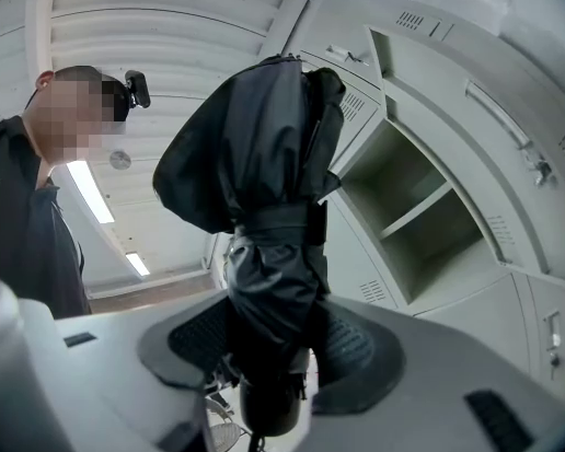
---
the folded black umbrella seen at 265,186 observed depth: 9.7 centimeters.
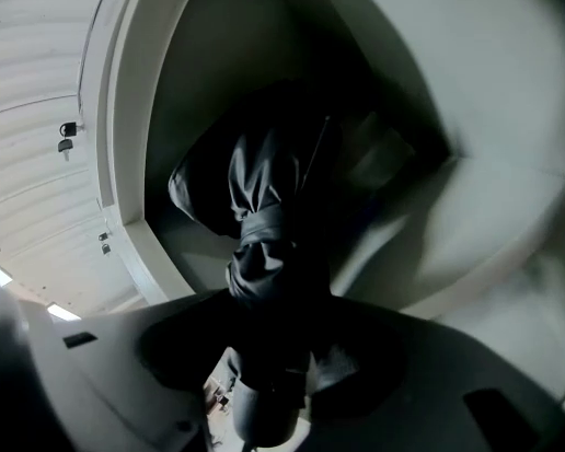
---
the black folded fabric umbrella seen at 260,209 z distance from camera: 9.5 centimeters.
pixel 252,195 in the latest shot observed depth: 9.5 centimeters.
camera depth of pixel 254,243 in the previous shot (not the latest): 9.9 centimeters.
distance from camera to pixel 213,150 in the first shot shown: 9.6 centimeters.
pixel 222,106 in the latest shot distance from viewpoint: 13.1 centimeters.
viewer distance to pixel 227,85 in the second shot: 11.6 centimeters.
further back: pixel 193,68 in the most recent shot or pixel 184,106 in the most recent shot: Pixel 184,106 in the most recent shot.
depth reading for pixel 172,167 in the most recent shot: 14.7 centimeters.
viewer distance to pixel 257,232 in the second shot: 9.4 centimeters.
